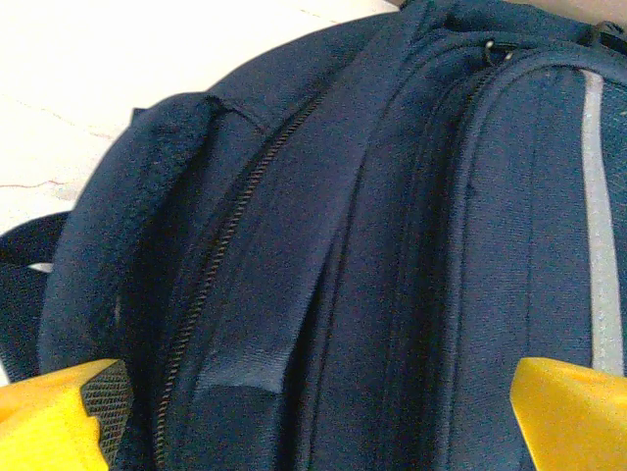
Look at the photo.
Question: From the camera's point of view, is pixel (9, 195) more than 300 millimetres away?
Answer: no

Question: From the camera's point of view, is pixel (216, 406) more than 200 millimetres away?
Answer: no

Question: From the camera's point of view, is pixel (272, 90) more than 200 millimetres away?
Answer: no

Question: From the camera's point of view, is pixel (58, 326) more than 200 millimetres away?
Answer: no

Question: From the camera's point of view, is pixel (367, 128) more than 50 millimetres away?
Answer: yes

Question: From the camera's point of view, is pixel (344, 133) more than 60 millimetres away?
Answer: yes

